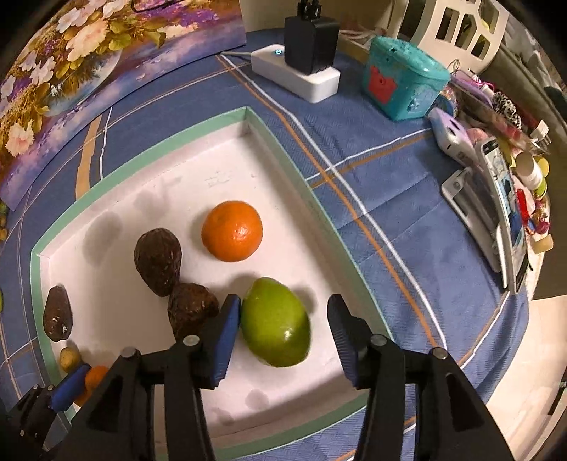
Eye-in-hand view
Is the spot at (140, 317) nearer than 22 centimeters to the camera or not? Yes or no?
Yes.

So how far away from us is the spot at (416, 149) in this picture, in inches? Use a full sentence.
The estimated depth of the spot at (416, 149) from the camera is 7.3 inches.

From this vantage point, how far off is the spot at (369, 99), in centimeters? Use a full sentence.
The spot at (369, 99) has a depth from the camera of 20.6 centimeters.

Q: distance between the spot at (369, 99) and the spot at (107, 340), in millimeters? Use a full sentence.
The distance of the spot at (369, 99) from the spot at (107, 340) is about 371 millimeters.

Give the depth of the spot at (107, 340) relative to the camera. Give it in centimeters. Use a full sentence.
The spot at (107, 340) sits 12.8 centimeters from the camera.

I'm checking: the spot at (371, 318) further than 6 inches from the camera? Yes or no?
No.

